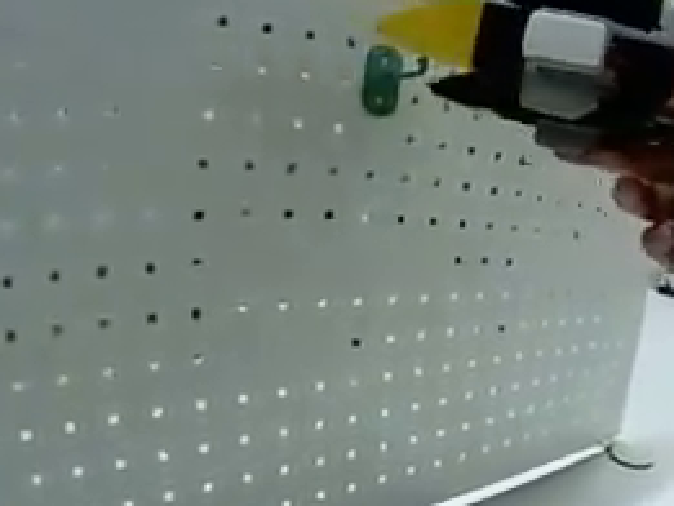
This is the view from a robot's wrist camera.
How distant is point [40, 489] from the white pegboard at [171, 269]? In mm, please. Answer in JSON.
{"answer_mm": 140}

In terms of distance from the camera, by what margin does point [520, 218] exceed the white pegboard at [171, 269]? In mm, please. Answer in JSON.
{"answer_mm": 118}

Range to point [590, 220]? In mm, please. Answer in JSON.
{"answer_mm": 440}

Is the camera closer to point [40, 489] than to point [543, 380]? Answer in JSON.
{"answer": true}

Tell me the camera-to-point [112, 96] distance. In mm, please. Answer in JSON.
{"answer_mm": 253}

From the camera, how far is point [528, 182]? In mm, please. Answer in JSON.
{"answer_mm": 395}

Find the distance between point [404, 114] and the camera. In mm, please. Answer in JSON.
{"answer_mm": 335}

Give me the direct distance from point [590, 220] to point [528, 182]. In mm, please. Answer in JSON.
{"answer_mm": 91}

